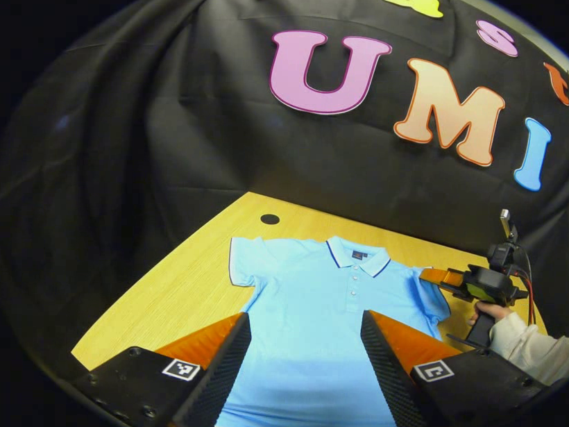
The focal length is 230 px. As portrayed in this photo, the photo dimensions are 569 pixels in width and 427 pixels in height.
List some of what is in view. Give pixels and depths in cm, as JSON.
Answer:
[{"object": "polo shirt", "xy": [310, 318], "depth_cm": 32.7}, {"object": "booth wall", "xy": [179, 144], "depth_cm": 65.0}]

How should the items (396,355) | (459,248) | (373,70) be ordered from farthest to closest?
(459,248) → (373,70) → (396,355)

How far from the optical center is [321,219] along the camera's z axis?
0.63m

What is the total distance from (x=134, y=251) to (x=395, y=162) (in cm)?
98.4

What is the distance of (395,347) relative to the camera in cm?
8.6

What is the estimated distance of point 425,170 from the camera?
50.8 cm

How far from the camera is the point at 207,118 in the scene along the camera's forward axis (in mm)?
611

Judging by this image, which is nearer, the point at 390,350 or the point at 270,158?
the point at 390,350

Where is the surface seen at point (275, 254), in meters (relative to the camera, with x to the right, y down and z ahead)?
(-0.021, 0.100, 0.473)

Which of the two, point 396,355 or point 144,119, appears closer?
point 396,355

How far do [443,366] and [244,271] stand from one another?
15.48 inches

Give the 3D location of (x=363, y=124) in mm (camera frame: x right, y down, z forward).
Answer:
(198, -266, 509)

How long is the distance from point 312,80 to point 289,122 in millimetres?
150

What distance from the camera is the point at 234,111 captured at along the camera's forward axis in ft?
1.93

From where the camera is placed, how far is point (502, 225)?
446 mm

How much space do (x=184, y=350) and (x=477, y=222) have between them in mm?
762

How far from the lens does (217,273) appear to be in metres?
0.40

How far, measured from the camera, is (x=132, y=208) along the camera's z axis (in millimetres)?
701
